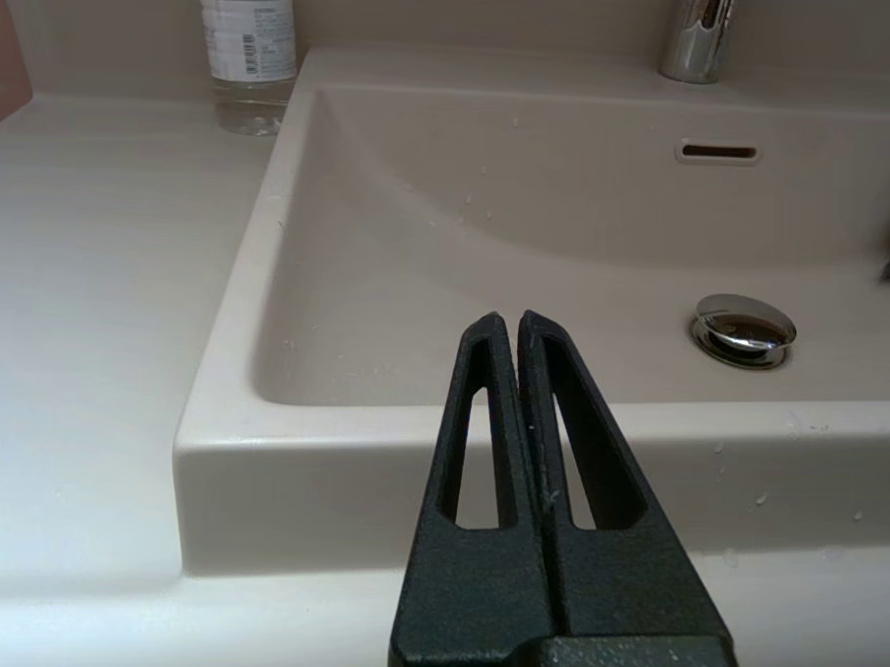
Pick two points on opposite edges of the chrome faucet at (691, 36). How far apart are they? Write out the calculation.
Actual span ≈ 4.3 cm
Edge pixels: (669, 32), (722, 43)
Span in pixels = sqrt((722 - 669)^2 + (43 - 32)^2) = 54 px
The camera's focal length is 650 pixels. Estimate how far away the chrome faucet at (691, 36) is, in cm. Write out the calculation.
Depth = focal length * actual span / span in pixels = 650 * 4.3 / 54 = 51.8 cm
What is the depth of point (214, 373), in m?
0.20
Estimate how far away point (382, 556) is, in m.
0.20
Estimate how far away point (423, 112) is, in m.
0.45
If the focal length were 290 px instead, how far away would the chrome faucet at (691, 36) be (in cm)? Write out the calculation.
Depth = focal length * actual span / span in pixels = 290 * 4.3 / 54 = 23.1 cm
